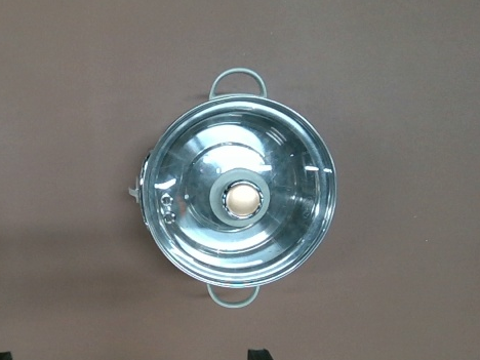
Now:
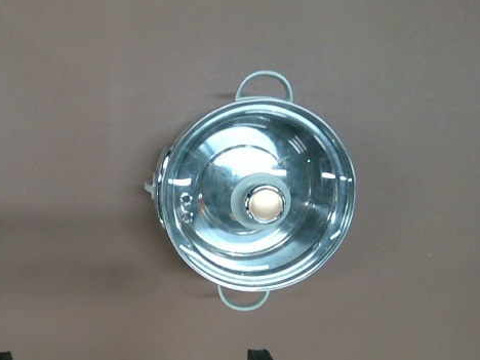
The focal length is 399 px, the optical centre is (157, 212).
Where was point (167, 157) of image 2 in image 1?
[147, 160]
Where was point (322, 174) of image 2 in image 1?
[305, 167]
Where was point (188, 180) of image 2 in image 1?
[172, 181]
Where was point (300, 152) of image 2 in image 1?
[280, 146]
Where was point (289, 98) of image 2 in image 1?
[263, 94]
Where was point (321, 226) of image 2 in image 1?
[306, 218]
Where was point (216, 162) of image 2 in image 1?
[201, 162]
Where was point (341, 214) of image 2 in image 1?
[324, 206]
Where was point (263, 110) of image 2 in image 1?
[236, 107]
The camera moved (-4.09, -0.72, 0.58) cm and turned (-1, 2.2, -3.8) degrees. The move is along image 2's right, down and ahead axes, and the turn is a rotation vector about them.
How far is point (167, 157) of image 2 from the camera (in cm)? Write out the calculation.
Match in image 1: (147, 160)
Lens distortion: small
Without the rotation = (147, 160) rotated by (1, -2.2, 3.8) degrees = (135, 152)
Shift in x = 135 - 167 = -32 px
Pixels from centre = 135 - 157 = -22 px
Depth = (focal length × move right - pixels from centre × move ahead) / shift = (399 × (-4.09) - (-22) × 0.58) / (-32) = (-1631.91 - (-12.76)) / (-32) = -1619.15 / (-32) = 50.6 cm
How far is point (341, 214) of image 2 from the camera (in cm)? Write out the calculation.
Match in image 1: (324, 206)
Lens distortion: small
Without the rotation = (324, 206) rotated by (1, -2.2, 3.8) degrees = (307, 210)
Shift in x = 307 - 341 = -34 px
Pixels from centre = 307 - 157 = 150 px
Depth = (focal length × move right - pixels from centre × move ahead) / shift = (399 × (-4.09) - 150 × 0.58) / (-34) = (-1631.91 - 87) / (-34) = -1718.91 / (-34) = 50.6 cm
